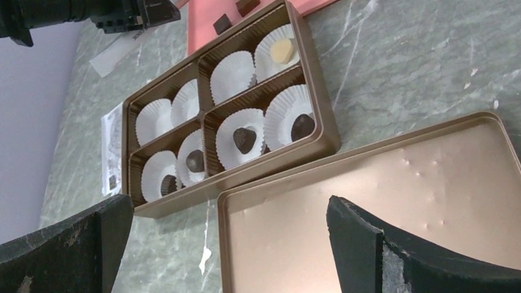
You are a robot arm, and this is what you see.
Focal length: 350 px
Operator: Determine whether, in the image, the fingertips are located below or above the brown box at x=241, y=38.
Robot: below
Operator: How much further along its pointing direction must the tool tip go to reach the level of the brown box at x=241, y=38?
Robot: 36.0 cm
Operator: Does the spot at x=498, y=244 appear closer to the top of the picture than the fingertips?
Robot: no
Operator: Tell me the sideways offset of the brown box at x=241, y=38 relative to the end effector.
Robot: right 0.4 cm
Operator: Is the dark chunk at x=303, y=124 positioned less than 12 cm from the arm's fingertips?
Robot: no
